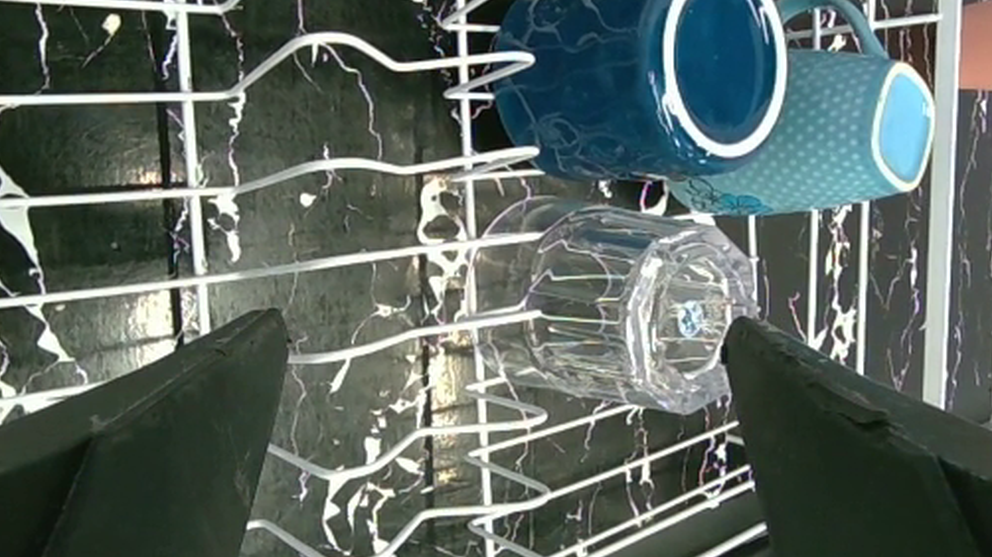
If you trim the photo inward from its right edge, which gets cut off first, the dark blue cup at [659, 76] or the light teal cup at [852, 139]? The light teal cup
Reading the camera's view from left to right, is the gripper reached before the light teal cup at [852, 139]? Yes
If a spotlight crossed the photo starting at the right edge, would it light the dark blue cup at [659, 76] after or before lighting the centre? Before
